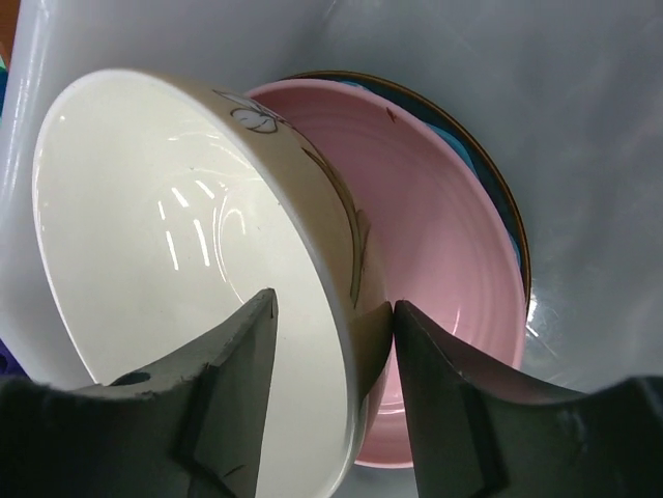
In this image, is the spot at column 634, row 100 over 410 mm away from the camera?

no

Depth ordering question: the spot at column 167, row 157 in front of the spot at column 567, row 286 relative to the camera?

yes

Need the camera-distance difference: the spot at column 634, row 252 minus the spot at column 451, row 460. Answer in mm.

114 mm

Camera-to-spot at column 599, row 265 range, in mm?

193 mm

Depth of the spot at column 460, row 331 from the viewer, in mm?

184 mm

